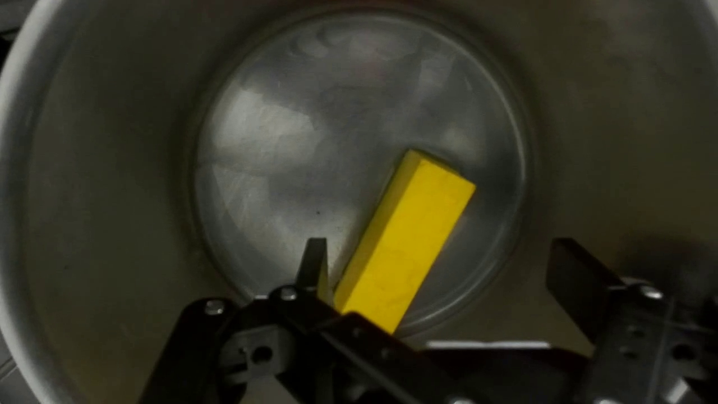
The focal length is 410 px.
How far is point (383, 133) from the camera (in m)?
0.185
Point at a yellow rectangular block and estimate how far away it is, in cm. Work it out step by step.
Pixel: (406, 240)
Opposite edges: (368, 225), (434, 261)
Size in the image = sqrt((434 - 368)^2 + (261 - 225)^2) = 75 px
Physical size: about 3.4 cm
Distance from the camera = focal length * physical size / size in the image = 410 * 3.4 / 75 = 18.6 cm
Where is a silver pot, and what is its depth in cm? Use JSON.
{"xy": [19, 139], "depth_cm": 8.7}
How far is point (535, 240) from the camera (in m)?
0.190
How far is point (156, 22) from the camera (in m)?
0.106
